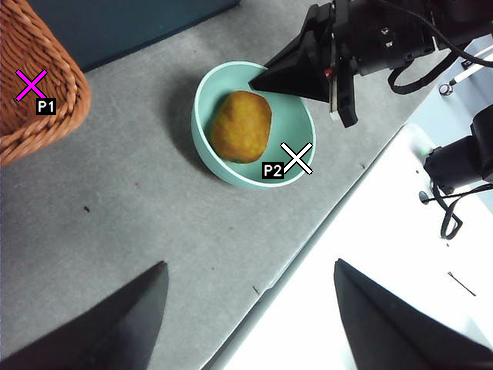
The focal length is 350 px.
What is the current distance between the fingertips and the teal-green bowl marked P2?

Around 22.2 cm, I'd say.

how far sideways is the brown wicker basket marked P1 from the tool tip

Close to 15.9 cm left.

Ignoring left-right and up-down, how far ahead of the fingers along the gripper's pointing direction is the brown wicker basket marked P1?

Approx. 15.5 cm.

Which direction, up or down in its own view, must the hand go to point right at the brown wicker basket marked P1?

Direction: up.

